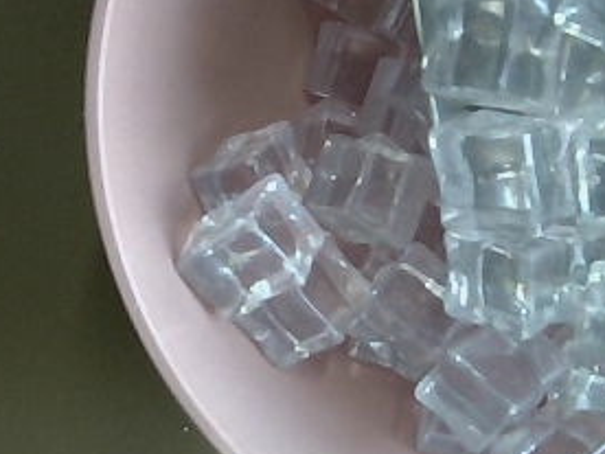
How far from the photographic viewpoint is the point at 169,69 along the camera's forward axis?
0.741 ft

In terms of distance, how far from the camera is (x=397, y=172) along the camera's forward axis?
0.237m

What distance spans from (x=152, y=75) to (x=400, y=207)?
0.214 ft

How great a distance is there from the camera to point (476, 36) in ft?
0.673

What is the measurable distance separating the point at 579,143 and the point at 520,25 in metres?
0.027

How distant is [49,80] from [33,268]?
0.056 meters

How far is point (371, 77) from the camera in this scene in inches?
10.21

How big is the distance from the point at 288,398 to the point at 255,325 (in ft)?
0.063

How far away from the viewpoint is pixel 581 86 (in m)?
0.203

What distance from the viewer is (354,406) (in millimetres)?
255

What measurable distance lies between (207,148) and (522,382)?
94 millimetres

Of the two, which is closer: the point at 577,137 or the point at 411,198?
the point at 577,137

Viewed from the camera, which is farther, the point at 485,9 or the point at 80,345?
the point at 80,345

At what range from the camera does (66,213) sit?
0.299m

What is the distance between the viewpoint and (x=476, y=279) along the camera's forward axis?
0.217 m

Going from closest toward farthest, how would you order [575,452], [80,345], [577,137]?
[577,137]
[575,452]
[80,345]

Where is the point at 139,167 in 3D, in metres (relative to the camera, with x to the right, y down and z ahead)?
(-0.035, -0.013, 0.216)

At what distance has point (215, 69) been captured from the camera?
249 millimetres

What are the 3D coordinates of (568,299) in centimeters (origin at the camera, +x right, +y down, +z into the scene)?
(5.5, 1.5, 21.2)

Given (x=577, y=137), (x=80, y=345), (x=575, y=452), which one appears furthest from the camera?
(x=80, y=345)

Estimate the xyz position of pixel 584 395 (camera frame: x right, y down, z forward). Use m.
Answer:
(0.059, 0.035, 0.214)

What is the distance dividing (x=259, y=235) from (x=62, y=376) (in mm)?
114
